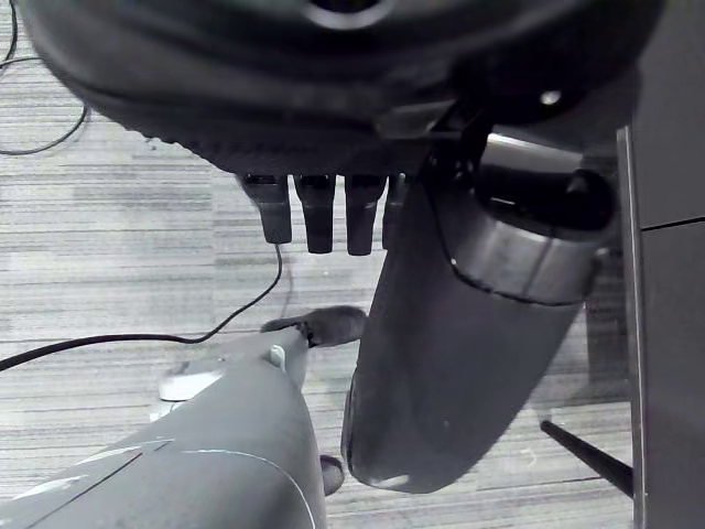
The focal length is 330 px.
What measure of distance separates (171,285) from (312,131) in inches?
25.26

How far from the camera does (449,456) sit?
0.076 meters

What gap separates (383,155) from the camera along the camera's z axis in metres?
0.071

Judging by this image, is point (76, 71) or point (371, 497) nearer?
point (76, 71)

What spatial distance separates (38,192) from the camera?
1.924ft

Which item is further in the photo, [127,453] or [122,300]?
[122,300]

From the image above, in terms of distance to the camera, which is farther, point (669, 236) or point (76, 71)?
point (669, 236)

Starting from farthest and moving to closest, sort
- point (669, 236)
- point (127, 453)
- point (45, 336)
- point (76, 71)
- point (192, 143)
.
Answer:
point (45, 336), point (669, 236), point (127, 453), point (192, 143), point (76, 71)

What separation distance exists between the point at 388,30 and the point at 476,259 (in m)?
0.034

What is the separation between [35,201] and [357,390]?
788 mm

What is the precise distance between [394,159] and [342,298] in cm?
55.1

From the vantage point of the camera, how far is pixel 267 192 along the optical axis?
0.125 metres

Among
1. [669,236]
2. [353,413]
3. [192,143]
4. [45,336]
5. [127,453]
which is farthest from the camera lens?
[45,336]

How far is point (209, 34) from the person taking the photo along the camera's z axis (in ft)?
0.138

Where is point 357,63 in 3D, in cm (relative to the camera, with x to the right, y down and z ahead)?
(-0.1, -3.0, 4.6)

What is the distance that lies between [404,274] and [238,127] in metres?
0.041

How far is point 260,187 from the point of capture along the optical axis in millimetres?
119

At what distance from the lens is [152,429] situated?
0.589 ft

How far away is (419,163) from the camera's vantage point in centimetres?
7.1

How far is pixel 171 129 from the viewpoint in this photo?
2.40 inches

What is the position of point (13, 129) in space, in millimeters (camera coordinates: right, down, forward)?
(-630, -266, 581)

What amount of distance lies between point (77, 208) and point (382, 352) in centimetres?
74.6

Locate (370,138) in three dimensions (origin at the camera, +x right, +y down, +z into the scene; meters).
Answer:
(0.001, -0.027, 0.064)
